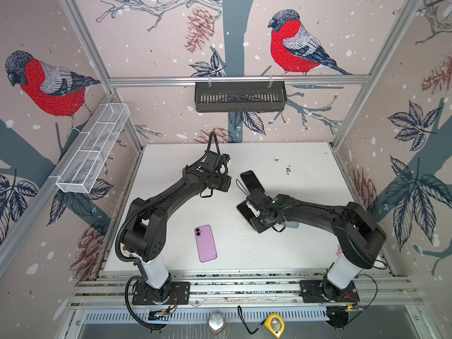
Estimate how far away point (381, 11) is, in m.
0.76
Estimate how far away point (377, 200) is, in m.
0.93
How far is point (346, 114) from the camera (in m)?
1.11
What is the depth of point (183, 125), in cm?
117.8
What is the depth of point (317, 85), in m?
0.99
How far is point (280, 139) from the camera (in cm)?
125.3
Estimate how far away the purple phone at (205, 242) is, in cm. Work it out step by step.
Edge pixels: (201, 224), (209, 261)
True size: about 15.2 cm
Apparent size = sqrt((209 - 201)^2 + (261 - 224)^2) = 38 px
Focal length: about 210 px
Depth = focal length * true size / apparent size = 210 * 15.2 / 38 = 84.0 cm
